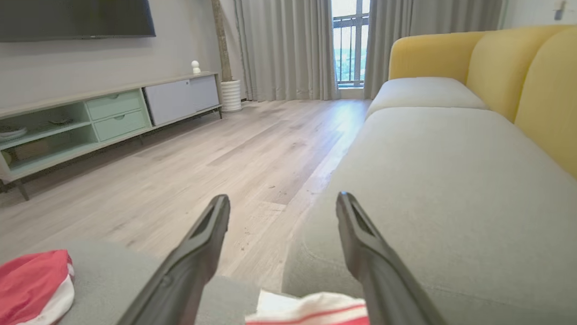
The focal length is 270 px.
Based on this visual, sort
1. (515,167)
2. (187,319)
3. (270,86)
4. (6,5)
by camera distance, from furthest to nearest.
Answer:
(270,86) > (6,5) > (515,167) > (187,319)

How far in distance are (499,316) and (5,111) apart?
2160 mm

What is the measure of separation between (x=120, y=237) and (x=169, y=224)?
0.661 feet

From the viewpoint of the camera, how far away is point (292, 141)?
206.3 cm

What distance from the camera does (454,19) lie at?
9.005 ft

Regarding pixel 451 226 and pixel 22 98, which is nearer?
pixel 451 226

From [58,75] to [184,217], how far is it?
5.220 ft

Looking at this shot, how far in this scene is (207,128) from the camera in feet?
8.740

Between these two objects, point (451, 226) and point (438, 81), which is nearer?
point (451, 226)

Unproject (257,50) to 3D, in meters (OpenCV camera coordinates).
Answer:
(-0.425, -1.513, 3.662)

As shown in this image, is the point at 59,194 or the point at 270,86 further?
the point at 270,86

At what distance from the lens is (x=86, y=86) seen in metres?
2.000

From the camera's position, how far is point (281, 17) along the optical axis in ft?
11.224

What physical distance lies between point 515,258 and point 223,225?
0.448 metres

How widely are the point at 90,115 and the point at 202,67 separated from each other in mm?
1639

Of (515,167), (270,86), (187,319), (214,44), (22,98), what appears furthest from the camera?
(270,86)

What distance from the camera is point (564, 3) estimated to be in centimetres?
140.7

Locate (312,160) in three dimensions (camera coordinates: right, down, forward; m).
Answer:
(0.150, -0.012, 1.677)

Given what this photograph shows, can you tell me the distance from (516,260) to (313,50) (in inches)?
133.66

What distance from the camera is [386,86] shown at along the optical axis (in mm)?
2009

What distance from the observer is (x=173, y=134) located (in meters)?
2.530

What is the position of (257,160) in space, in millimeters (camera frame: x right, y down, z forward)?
(-208, -13, 1749)

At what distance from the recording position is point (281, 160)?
67.63 inches
